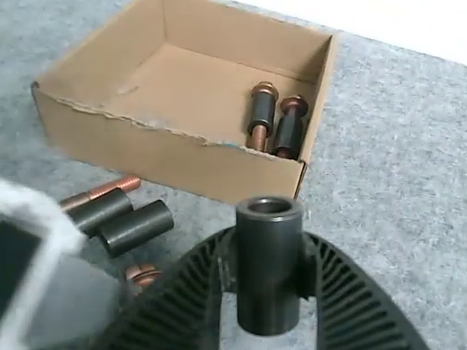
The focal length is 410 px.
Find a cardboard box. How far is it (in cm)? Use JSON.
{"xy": [146, 101], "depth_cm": 29.9}
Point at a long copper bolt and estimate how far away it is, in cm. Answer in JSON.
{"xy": [128, 183], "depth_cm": 23.9}
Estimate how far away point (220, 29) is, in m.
0.34
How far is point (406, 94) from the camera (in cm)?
37.3
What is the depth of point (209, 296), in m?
0.09
